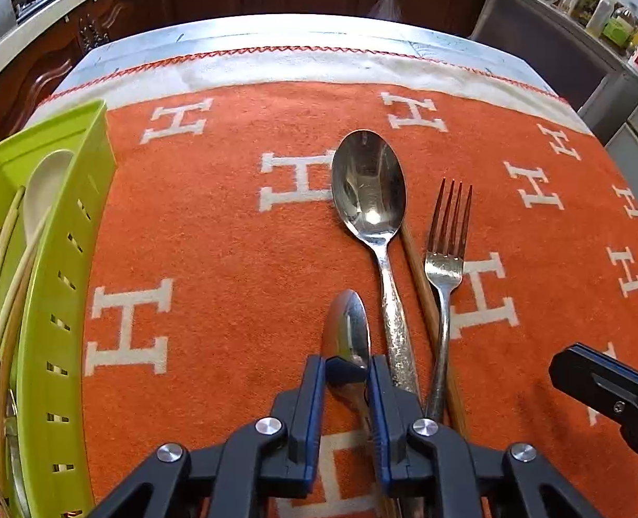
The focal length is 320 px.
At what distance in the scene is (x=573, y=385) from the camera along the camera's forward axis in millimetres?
94

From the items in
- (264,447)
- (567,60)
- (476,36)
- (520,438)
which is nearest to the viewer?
(264,447)

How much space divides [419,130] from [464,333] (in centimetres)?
14.8

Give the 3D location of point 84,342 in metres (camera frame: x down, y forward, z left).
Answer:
(0.037, 0.122, 0.115)

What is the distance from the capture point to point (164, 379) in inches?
4.70

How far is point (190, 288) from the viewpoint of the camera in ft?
0.462

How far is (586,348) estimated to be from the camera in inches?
3.92

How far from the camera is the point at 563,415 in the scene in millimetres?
120

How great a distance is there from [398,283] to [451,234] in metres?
0.044

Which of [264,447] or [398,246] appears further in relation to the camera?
[398,246]

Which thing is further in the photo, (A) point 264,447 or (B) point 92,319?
(B) point 92,319

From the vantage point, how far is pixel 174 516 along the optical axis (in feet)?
0.155

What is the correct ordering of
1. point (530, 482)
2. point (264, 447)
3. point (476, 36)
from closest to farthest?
point (530, 482) → point (264, 447) → point (476, 36)

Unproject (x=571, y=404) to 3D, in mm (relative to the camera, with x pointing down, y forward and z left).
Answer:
(78, 123, -139)

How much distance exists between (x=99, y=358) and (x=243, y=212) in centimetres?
10.4

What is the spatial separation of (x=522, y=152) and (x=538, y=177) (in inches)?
1.09

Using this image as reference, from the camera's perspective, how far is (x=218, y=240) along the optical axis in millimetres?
154

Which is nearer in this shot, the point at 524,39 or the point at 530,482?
the point at 530,482

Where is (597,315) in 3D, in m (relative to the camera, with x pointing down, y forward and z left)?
(0.033, 0.152, -0.185)

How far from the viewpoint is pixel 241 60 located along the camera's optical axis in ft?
0.810

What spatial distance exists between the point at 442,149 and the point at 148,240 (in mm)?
193

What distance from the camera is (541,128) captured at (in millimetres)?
251

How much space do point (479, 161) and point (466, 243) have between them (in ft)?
0.265
